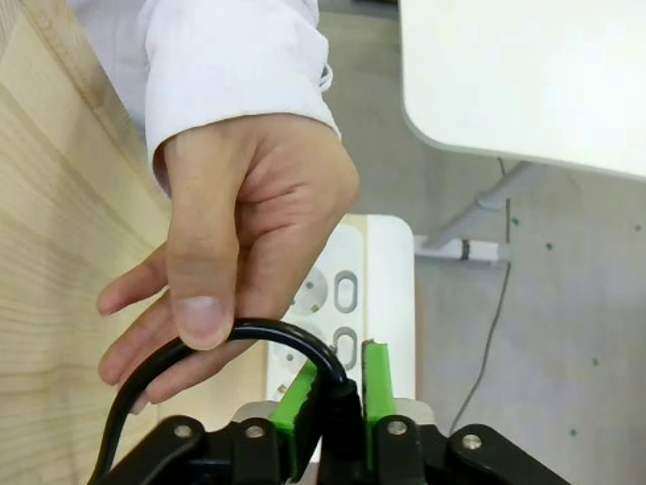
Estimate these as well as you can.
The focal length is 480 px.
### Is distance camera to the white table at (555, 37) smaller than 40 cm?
no

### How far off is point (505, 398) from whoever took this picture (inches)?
I'd say 51.5 in.

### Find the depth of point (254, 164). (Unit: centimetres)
That's 16.6 cm.

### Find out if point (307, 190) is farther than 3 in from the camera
yes

